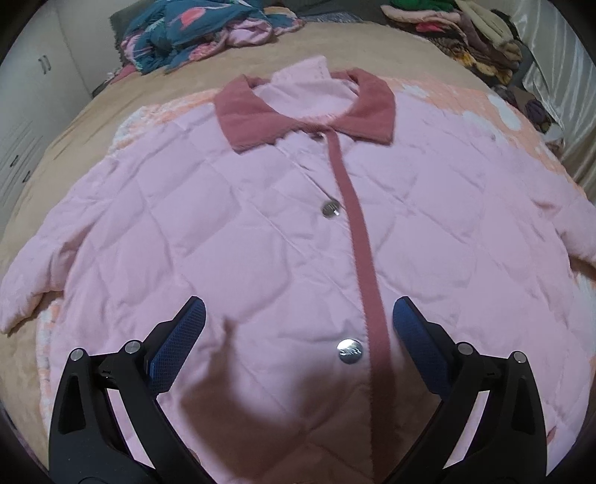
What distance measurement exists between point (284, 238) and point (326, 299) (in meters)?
0.051

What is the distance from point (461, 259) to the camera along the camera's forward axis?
137 mm

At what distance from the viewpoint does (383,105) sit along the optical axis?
0.229 m

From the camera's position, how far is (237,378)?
10.8cm

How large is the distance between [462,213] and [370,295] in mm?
114

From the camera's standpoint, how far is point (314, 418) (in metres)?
0.093

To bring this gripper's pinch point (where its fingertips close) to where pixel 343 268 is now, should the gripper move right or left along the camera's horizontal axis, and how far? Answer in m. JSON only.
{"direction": "right", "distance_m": 0.029}

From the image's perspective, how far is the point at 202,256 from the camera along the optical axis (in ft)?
0.504

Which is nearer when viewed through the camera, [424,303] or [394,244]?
[424,303]

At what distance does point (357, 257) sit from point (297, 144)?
12.6 cm

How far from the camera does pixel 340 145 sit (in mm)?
208

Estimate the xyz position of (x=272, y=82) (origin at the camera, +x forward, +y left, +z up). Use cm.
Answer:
(28.9, 3.8, 23.5)

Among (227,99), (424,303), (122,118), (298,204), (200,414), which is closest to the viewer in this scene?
(200,414)

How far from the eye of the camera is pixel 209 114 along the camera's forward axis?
9.67 inches

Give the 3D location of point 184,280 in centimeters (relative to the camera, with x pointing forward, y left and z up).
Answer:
(14.4, 7.9, -3.0)

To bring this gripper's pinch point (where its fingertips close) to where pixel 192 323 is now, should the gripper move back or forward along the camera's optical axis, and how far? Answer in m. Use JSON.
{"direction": "back", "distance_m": 0.036}

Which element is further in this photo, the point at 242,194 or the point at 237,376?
the point at 242,194

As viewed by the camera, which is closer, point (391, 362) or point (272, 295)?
point (391, 362)

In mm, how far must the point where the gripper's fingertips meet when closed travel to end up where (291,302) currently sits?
5

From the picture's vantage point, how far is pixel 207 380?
0.107 m

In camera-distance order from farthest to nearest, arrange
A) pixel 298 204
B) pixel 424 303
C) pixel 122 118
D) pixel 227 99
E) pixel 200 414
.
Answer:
pixel 122 118 > pixel 227 99 > pixel 298 204 > pixel 424 303 > pixel 200 414

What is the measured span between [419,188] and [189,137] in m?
0.250

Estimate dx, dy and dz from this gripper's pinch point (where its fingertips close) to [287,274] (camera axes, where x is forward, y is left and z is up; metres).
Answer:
(0.012, 0.006, 0.011)

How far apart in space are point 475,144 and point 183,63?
91.2cm

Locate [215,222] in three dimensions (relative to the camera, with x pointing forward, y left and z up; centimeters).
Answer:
(16.8, 6.3, 1.1)

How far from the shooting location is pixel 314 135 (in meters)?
0.216

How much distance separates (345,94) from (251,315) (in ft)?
0.970
